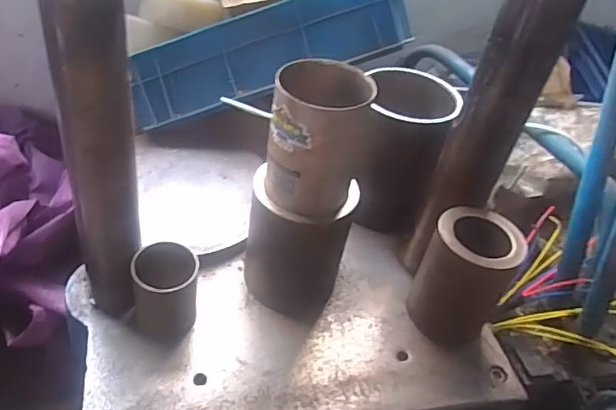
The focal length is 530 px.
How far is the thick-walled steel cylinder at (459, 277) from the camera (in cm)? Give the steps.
Edge pixels: (497, 213), (424, 335)
Real size ≈ 15.9 cm
Size in the image = √((497 - 424)² + (335 - 213)²) = 142 px
Distance from the camera = focal length × real size / size in the image = 530 × 15.9 / 142 = 59.3 cm
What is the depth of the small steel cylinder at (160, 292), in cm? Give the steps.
Edge pixels: (164, 241), (164, 343)
Real size ≈ 11.0 cm
Size in the image = 343 - 241 = 102 px
Distance from the camera = focal length × real size / size in the image = 530 × 11.0 / 102 = 57.2 cm
